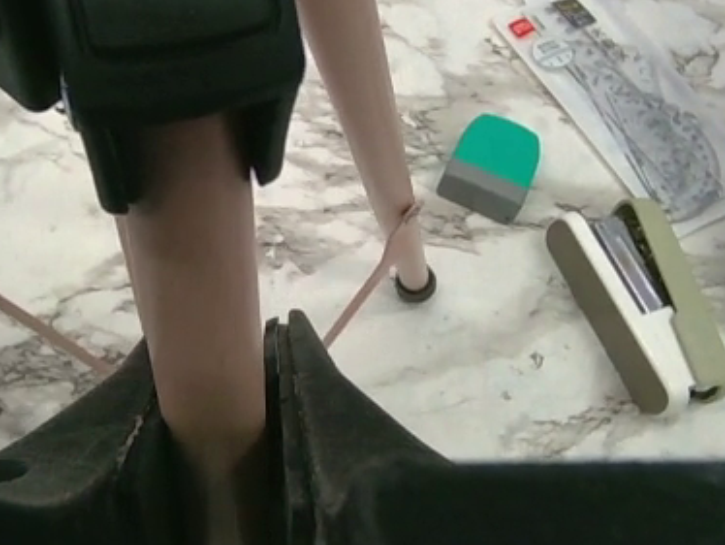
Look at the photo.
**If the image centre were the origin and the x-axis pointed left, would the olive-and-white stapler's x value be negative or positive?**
negative

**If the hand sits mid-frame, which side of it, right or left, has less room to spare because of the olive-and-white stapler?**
right

